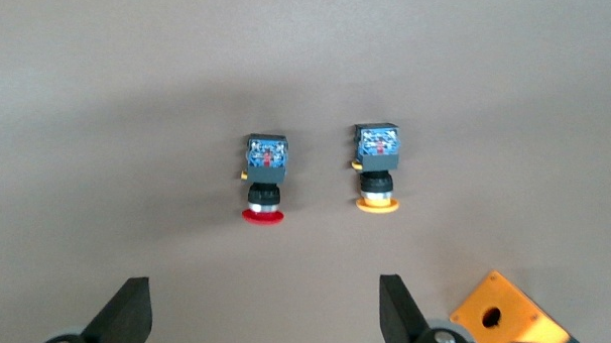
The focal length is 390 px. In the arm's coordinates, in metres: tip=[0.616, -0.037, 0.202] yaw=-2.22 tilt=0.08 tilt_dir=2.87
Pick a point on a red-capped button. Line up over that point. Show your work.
Red-capped button: at (264, 181)
Going straight down, the gripper lands at: (270, 171)
Offset right in the picture ≈ -0.005 m
Offset up in the picture ≈ -0.008 m
Picture right, in the arm's axes = (cos(yaw), sin(yaw)) = (cos(-2.22), sin(-2.22)) = (-0.605, -0.797)
Picture up, in the arm's axes = (-sin(yaw), cos(yaw)) = (0.797, -0.605)
Move = offset right × picture right + offset up × picture up = -0.005 × (-0.605, -0.797) + (-0.008) × (0.797, -0.605) = (-0.003, 0.009) m
Goal = tip + move = (0.616, -0.037) + (-0.003, 0.009) = (0.613, -0.028) m
Length of the move = √((-0.003)² + 0.009²) = 0.009 m
Lined up before the move (within 0.02 m)? 0.009 < 0.02, so yes
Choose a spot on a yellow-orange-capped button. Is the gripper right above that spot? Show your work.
Yellow-orange-capped button: at (377, 172)
Going straight down, the gripper lands at: (270, 171)
Offset right in the picture ≈ 0.094 m
Offset up in the picture ≈ -0.003 m
Picture right, in the arm's axes = (cos(yaw), sin(yaw)) = (cos(-2.22), sin(-2.22)) = (-0.605, -0.797)
Picture up, in the arm's axes = (-sin(yaw), cos(yaw)) = (0.797, -0.605)
Move = offset right × picture right + offset up × picture up = 0.094 × (-0.605, -0.797) + (-0.003) × (0.797, -0.605) = (-0.059, -0.073) m
Goal = tip + move = (0.616, -0.037) + (-0.059, -0.073) = (0.557, -0.110) m
Length of the move = √((-0.059)² + (-0.073)²) = 0.094 m
Lined up (within 0.02 m)? 0.094 ≥ 0.02, so no
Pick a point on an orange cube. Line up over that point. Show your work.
Orange cube: at (510, 321)
Going straight down, the gripper lands at: (270, 171)
Offset right in the picture ≈ 0.213 m
Offset up in the picture ≈ -0.137 m
Picture right, in the arm's axes = (cos(yaw), sin(yaw)) = (cos(-2.22), sin(-2.22)) = (-0.605, -0.797)
Picture up, in the arm's axes = (-sin(yaw), cos(yaw)) = (0.797, -0.605)
Move = offset right × picture right + offset up × picture up = 0.213 × (-0.605, -0.797) + (-0.137) × (0.797, -0.605) = (-0.238, -0.087) m
Goal = tip + move = (0.616, -0.037) + (-0.238, -0.087) = (0.378, -0.124) m
Length of the move = √((-0.238)² + (-0.087)²) = 0.253 m
Lined up before the move (within 0.02 m)? 0.253 ≥ 0.02, so no
